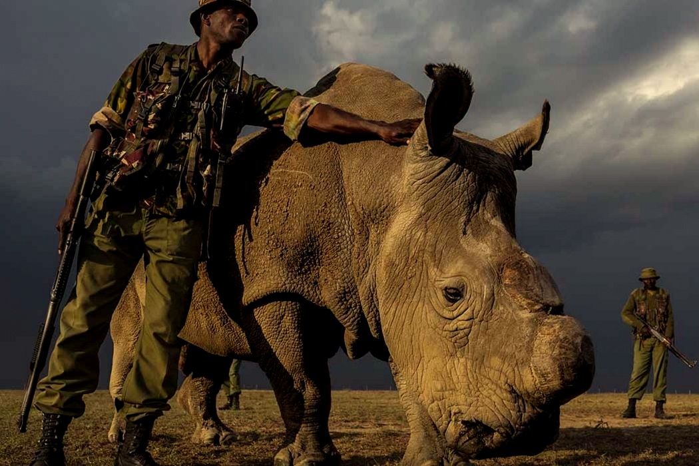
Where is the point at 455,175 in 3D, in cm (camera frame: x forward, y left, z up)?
(370, -54, 29)

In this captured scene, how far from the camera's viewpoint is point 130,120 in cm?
439

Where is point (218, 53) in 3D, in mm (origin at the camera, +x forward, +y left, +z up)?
(4535, 817, 1120)

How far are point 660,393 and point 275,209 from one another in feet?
33.7

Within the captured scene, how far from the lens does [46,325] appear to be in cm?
418

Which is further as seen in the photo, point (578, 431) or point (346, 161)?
point (578, 431)

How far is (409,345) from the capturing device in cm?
366

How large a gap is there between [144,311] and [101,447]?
2.60m

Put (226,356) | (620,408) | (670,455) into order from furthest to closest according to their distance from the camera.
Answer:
1. (620,408)
2. (670,455)
3. (226,356)

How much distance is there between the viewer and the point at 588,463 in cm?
546

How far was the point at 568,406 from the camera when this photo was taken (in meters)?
12.9

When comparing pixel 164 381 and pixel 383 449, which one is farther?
pixel 383 449

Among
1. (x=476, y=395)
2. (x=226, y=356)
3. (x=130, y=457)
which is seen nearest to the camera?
(x=476, y=395)

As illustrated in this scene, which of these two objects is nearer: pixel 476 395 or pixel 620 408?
pixel 476 395

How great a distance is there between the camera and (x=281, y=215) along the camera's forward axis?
4301 millimetres

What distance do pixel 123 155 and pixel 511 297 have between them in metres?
2.40

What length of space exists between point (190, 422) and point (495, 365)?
6.53 m

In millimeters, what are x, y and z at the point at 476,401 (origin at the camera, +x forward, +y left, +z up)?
(3283, -576, -763)

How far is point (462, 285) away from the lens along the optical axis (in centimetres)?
342

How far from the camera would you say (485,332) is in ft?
10.8

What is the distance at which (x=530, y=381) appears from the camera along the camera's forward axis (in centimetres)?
305

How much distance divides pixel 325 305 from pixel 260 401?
36.3ft

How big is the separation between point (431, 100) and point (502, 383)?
1.38 m
